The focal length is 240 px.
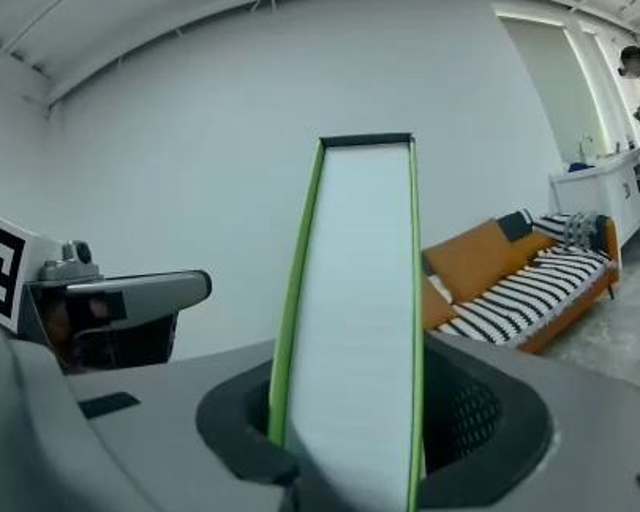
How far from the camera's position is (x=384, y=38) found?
121.1 centimetres

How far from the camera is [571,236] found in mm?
918

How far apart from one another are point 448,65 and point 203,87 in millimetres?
1744

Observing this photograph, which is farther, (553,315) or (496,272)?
(496,272)

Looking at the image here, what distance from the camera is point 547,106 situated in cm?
127.6

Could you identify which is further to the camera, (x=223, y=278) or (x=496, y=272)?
(x=223, y=278)

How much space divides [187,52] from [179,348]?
6.684ft

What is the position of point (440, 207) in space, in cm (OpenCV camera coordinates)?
(75.4, -29.2, 135.5)

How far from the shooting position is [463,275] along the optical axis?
114.5 centimetres

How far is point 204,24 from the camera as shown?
1.266m

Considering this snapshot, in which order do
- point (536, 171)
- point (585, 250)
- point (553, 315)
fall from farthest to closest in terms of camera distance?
point (536, 171) → point (585, 250) → point (553, 315)

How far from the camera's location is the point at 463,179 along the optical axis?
132.1 cm

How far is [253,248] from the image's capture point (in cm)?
143.6

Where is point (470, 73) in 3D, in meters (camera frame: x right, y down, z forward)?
(1.063, -1.336, 1.203)

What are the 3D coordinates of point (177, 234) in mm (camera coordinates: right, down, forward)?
(-901, -108, 1459)

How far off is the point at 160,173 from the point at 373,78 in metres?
1.533

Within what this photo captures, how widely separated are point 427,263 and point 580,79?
2967mm

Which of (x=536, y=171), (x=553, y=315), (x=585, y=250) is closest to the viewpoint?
(x=553, y=315)

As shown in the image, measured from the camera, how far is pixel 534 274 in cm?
95.6

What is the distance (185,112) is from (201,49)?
510 mm

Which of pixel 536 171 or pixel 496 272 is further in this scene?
pixel 536 171

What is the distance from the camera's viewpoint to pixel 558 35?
112.3cm

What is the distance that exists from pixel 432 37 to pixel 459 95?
537 millimetres
